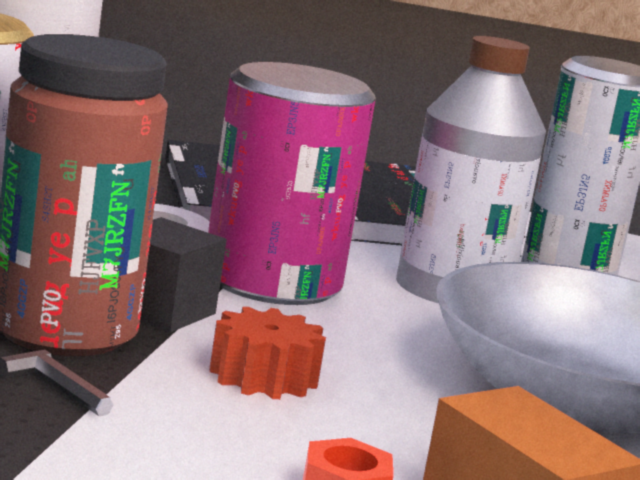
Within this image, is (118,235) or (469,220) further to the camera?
(469,220)

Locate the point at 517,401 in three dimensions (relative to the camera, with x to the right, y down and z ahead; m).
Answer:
(0.076, 0.062, 0.573)

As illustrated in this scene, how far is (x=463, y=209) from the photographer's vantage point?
0.78m

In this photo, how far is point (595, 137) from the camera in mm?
776

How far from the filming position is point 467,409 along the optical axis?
0.56m

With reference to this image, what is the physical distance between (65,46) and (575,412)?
0.875 ft

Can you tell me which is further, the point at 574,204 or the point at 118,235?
the point at 574,204

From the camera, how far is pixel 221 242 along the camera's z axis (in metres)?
0.71

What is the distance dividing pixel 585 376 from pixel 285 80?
0.22 meters

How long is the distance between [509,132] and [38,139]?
10.23 inches

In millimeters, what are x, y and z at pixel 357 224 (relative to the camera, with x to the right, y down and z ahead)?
(22, -9, 876)

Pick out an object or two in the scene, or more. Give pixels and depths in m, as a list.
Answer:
- hex key (57,378): 0.616 m
- gear (267,352): 0.641 m

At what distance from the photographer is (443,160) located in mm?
779

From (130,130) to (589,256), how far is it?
11.24 inches

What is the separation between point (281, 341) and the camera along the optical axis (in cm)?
64.3

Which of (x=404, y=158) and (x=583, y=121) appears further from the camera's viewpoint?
(x=404, y=158)

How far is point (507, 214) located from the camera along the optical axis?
30.84 inches

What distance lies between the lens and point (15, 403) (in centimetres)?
60.0
